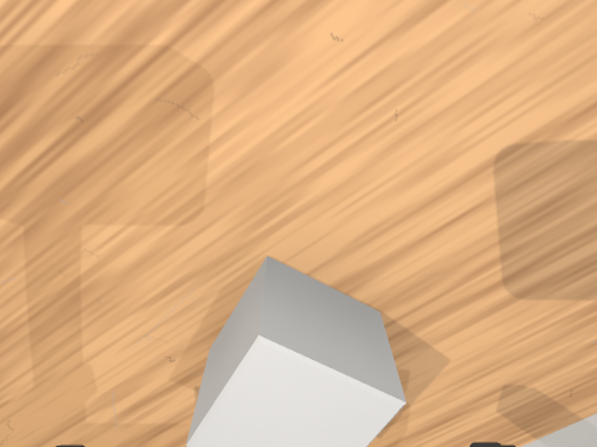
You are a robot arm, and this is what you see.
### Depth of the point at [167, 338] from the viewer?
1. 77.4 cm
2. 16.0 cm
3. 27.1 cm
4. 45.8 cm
2. 16.0 cm

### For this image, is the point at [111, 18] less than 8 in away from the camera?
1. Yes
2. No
1. Yes

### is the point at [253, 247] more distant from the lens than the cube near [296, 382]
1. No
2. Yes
2. Yes

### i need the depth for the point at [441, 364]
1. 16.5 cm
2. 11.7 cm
1. 16.5 cm

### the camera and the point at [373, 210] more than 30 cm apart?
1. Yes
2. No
2. No

